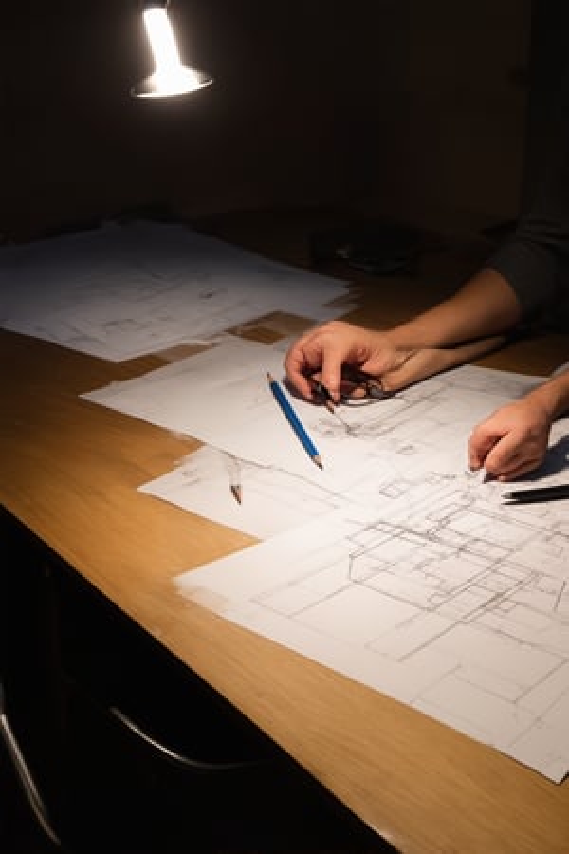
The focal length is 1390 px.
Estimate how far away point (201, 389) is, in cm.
194.6
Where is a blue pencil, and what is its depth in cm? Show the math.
Location: (294, 422)
Edge pixels: (268, 374), (321, 467)
Span in pixels = √((321 - 268)² + (467 - 374)²) = 107 px
Actual span ≈ 14.0 cm
Distance = focal length × actual span / span in pixels = 1390 × 14.0 / 107 = 181.9 cm
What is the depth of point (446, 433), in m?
1.766
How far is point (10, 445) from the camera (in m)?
1.834
